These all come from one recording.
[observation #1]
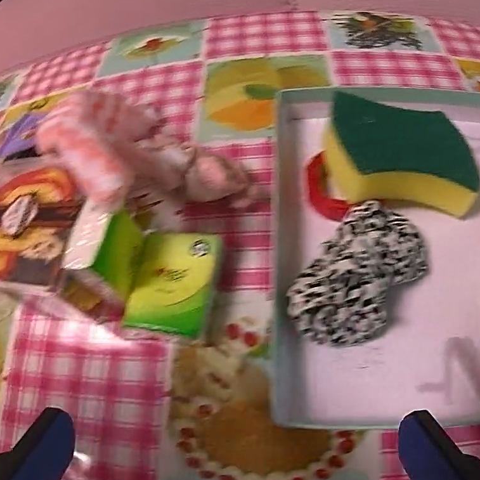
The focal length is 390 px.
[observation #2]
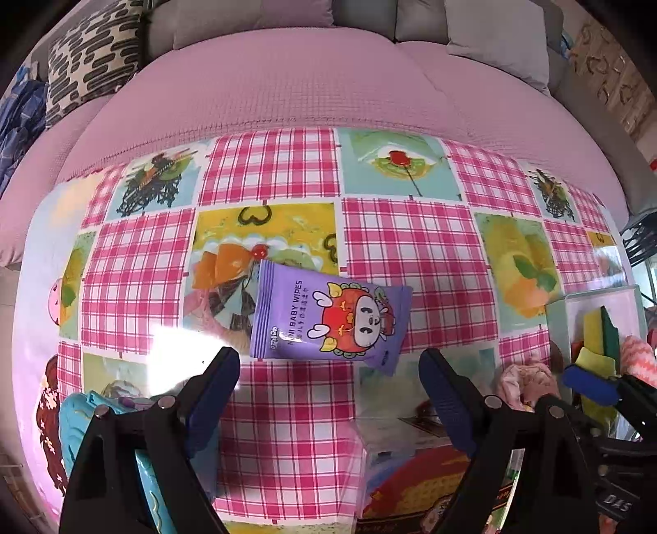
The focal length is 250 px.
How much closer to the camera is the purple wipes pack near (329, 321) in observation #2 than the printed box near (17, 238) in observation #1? 60 millimetres
